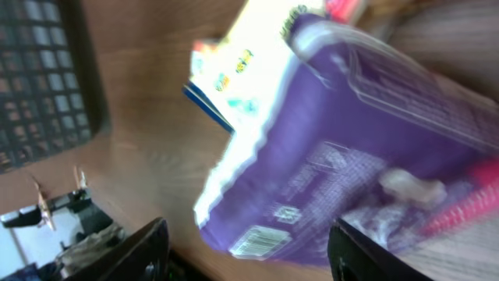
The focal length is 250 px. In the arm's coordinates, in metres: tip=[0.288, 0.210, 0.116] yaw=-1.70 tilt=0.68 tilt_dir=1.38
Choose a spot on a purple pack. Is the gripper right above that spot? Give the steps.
Purple pack: at (369, 149)
Spot straight below the gripper: (267, 214)
Offset right in the image ≈ 0.030 m
Offset up in the image ≈ 0.032 m
Image right, in the arm's axes = (cos(yaw), sin(yaw)) = (cos(-1.70), sin(-1.70)) = (-0.129, -0.992)
Image up, in the arm's axes = (-sin(yaw), cos(yaw)) = (0.992, -0.129)
Move = offset right · image right + offset up · image up = 0.030 · (-0.129, -0.992) + 0.032 · (0.992, -0.129) = (0.028, -0.034) m
Goal = tip + move = (0.288, 0.210) + (0.028, -0.034) = (0.316, 0.176) m
Distance to move = √(0.028² + (-0.034)²) = 0.044 m
Lined up (within 0.02 m)? 0.044 ≥ 0.02, so no
